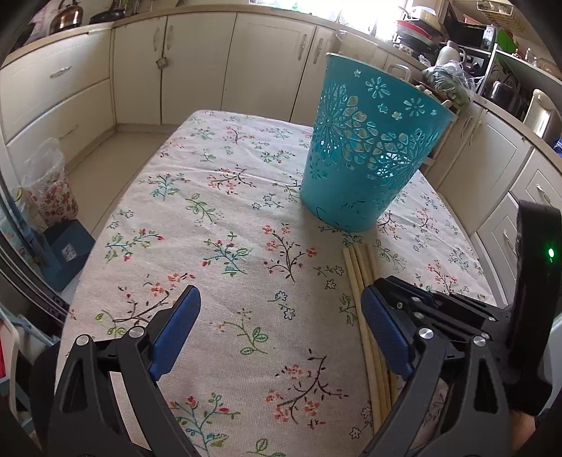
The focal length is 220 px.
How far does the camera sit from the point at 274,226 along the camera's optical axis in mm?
206

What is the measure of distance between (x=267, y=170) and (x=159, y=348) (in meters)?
0.236

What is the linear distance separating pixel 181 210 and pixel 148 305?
9.7cm

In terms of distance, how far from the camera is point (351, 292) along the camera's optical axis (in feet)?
0.570

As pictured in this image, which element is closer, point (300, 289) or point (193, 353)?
point (193, 353)

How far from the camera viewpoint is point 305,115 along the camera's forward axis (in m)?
1.006

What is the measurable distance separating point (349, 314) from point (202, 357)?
0.377ft

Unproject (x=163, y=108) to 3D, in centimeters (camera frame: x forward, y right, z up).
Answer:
(95.5, -65.2, 67.2)

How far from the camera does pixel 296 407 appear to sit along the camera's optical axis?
10.1 centimetres

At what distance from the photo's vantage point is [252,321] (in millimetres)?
140

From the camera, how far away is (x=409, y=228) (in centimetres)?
25.9

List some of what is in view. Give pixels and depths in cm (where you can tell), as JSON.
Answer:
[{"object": "blue box", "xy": [67, 243]}, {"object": "table", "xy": [225, 197], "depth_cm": 21.7}, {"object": "chopsticks", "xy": [359, 287]}]

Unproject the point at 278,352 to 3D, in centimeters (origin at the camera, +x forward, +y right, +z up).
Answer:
(12.7, -0.1, -8.3)

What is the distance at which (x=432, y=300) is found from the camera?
13.2cm

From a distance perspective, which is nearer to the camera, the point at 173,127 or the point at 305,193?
the point at 305,193

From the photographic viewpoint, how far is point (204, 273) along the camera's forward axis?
15.5cm

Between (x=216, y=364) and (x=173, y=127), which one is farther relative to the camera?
(x=173, y=127)

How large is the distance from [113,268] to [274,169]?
21.5 centimetres
